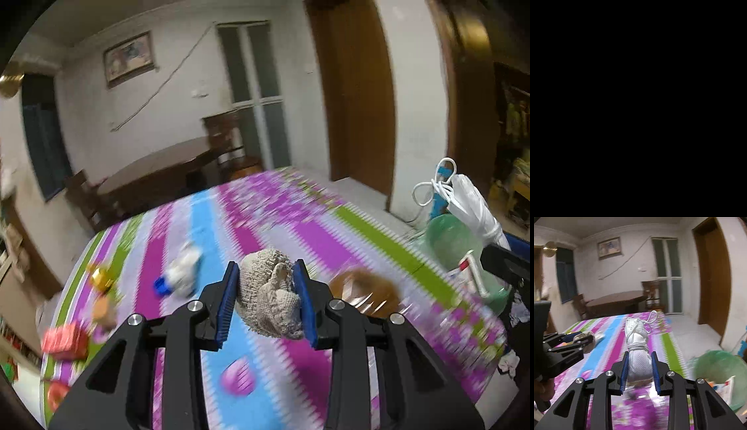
| proximity winner the striped desk seen at x=205, y=225 vs the spot at pixel x=283, y=352 | the spot at pixel x=283, y=352 |
| proximity winner the spot at pixel x=410, y=206 vs the crumpled beige knitted rag seen at x=270, y=295 | the crumpled beige knitted rag seen at x=270, y=295 |
| proximity winner the spot at pixel x=300, y=306 vs the spot at pixel x=328, y=111 | the spot at pixel x=300, y=306 |
| proximity winner the spot at pixel x=256, y=277 vs the spot at pixel x=366, y=142 | the spot at pixel x=256, y=277 |
| depth reading for the spot at pixel x=122, y=147 | 178cm |
| direct distance the striped desk seen at x=205, y=225–the crumpled beige knitted rag seen at x=270, y=295 | 40cm |
